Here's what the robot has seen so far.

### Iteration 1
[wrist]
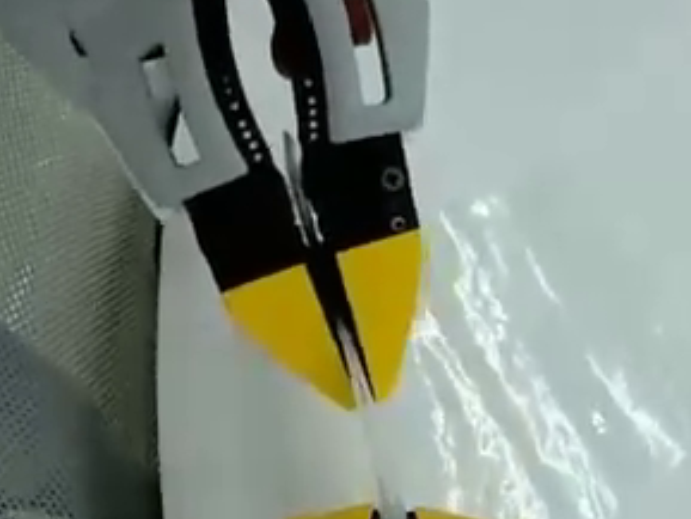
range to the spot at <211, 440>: 19.0 centimeters.
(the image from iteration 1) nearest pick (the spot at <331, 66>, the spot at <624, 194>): The spot at <331, 66>.
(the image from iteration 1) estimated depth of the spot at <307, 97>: 10.3 centimeters.

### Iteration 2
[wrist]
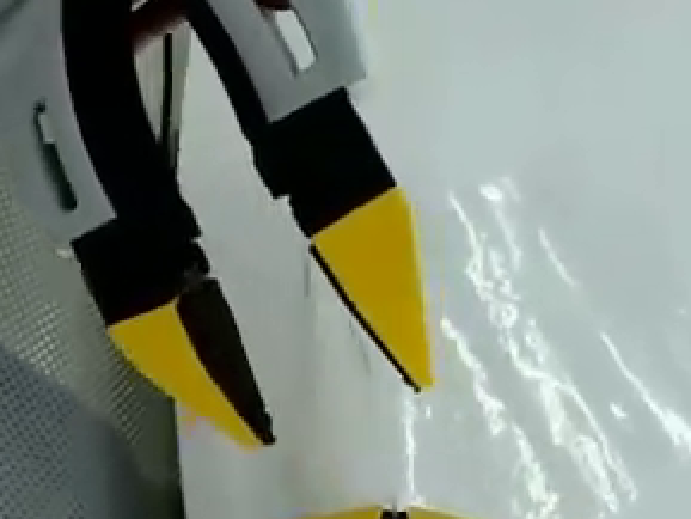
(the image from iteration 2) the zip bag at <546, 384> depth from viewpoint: 19.6 centimeters.
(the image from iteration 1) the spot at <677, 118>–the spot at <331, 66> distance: 34.4 centimeters.

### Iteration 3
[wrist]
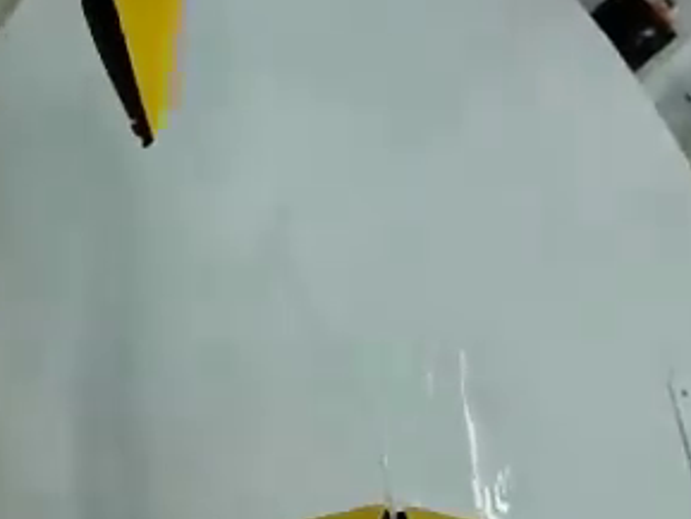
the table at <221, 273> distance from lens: 23.3 centimeters.
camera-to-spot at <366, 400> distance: 23.8 centimeters.
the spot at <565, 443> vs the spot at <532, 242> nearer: The spot at <565, 443>.
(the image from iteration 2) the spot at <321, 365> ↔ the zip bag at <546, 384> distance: 9.5 centimeters.
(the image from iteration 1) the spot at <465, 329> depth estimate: 22.1 centimeters.

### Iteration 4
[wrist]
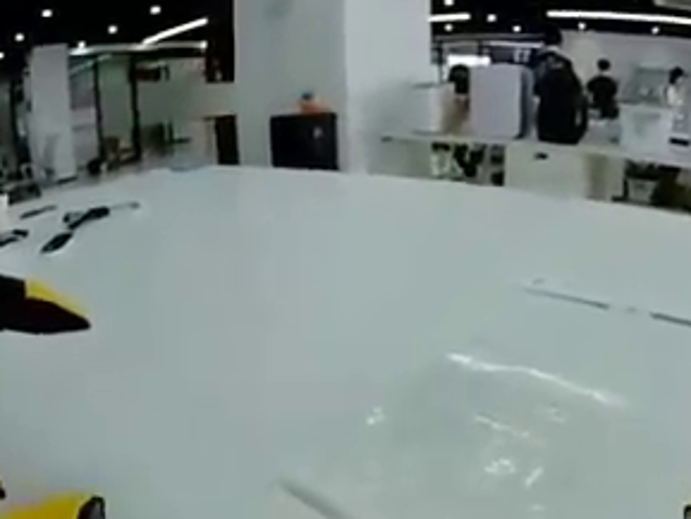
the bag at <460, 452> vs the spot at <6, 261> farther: The spot at <6, 261>.
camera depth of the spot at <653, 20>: 487.0 centimeters.
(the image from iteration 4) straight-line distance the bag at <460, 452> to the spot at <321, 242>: 53.4 centimeters.
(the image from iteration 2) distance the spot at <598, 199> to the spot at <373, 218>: 19.3 centimeters.
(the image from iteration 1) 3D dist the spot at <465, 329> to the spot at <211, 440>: 12.0 centimeters.
